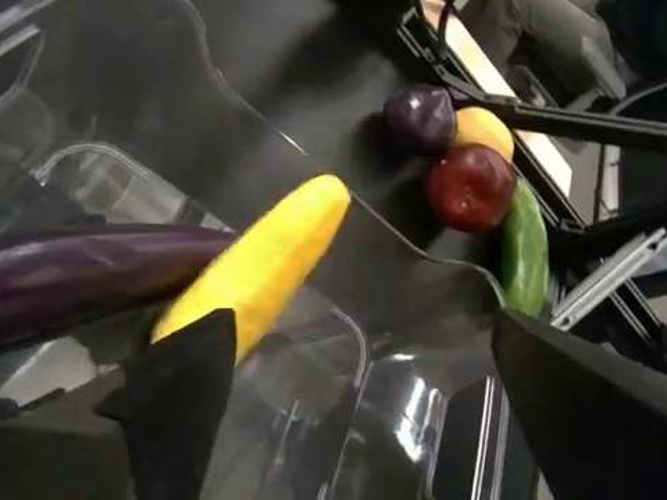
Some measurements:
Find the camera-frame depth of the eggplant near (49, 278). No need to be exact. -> 181 mm or so.
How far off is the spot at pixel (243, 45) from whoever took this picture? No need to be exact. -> 341 mm.
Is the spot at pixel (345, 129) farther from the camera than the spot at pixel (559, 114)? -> no
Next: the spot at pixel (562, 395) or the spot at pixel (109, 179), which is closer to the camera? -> The spot at pixel (562, 395) is in front.
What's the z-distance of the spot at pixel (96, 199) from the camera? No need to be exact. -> Around 236 mm.
